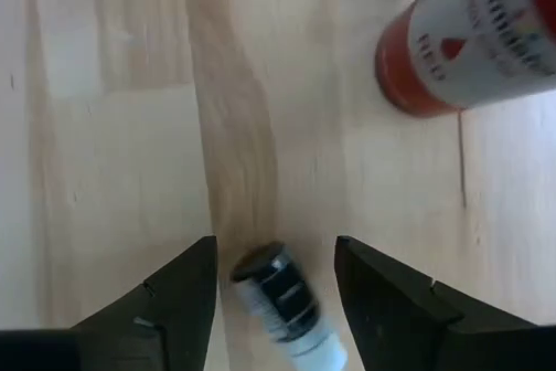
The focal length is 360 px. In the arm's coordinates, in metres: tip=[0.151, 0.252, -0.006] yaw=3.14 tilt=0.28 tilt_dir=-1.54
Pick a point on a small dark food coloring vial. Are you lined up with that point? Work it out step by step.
Small dark food coloring vial: pixel (271, 286)
Going straight down, the gripper lands at: (284, 254)
Offset right in the image ≈ -0.005 m
Offset up in the image ≈ -0.008 m
Image right, in the arm's axes = (cos(yaw), sin(yaw)) = (cos(3.14), sin(3.14)) = (-1.000, 0.002)
Image up, in the arm's axes = (-sin(yaw), cos(yaw)) = (-0.002, -1.000)
Move = offset right · image right + offset up · image up = -0.005 · (-1.000, 0.002) + (-0.008) · (-0.002, -1.000) = (0.005, 0.008) m
Goal = tip + move = (0.151, 0.252) + (0.005, 0.008) = (0.156, 0.260) m
Distance to move = √(0.005² + 0.008²) = 0.009 m
Lined up (within 0.02 m)? 0.009 < 0.02, so yes
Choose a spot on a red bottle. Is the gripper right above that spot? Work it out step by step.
Red bottle: pixel (473, 52)
Going straight down, the gripper lands at: (284, 254)
Offset right in the image ≈ 0.035 m
Offset up in the image ≈ 0.049 m
Image right, in the arm's axes = (cos(yaw), sin(yaw)) = (cos(3.14), sin(3.14)) = (-1.000, 0.002)
Image up, in the arm's axes = (-sin(yaw), cos(yaw)) = (-0.002, -1.000)
Move = offset right · image right + offset up · image up = 0.035 · (-1.000, 0.002) + 0.049 · (-0.002, -1.000) = (-0.035, -0.049) m
Goal = tip + move = (0.151, 0.252) + (-0.035, -0.049) = (0.116, 0.203) m
Distance to move = √((-0.035)² + (-0.049)²) = 0.060 m
Lined up (within 0.02 m)? 0.060 ≥ 0.02, so no
